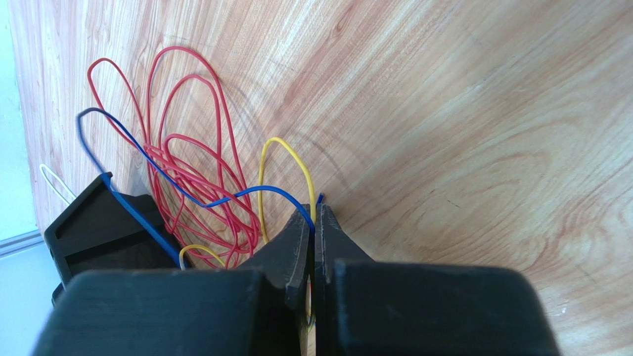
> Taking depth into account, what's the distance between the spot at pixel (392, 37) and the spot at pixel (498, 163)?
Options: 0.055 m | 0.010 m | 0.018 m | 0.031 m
0.055 m
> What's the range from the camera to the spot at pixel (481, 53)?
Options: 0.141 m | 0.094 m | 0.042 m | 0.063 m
0.094 m
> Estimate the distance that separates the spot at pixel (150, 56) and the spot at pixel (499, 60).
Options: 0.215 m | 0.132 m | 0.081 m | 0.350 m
0.215 m
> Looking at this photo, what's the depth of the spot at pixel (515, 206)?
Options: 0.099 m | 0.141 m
0.099 m
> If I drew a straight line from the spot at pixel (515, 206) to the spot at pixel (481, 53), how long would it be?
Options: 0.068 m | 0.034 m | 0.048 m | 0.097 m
0.048 m
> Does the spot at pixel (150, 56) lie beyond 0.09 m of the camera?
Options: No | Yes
Yes
